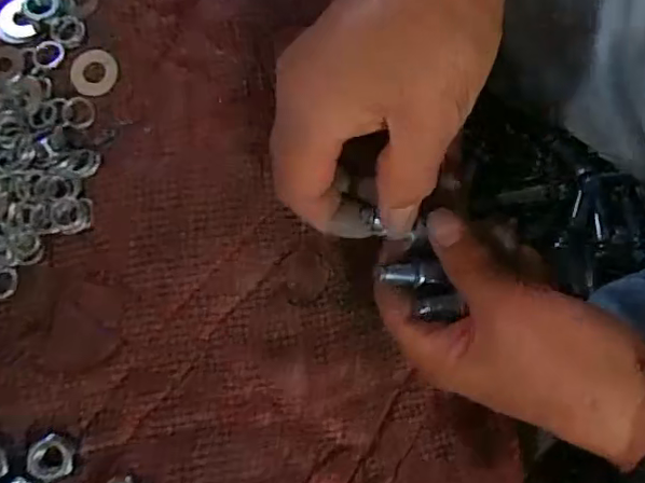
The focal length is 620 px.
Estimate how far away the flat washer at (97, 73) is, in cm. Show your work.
Edges: (69, 73), (118, 73)
Real span ~ 2.2 cm
Apparent span = 118 - 69 = 49 px
Depth = focal length * real span / apparent span = 620 * 2.2 / 49 = 27.8 cm
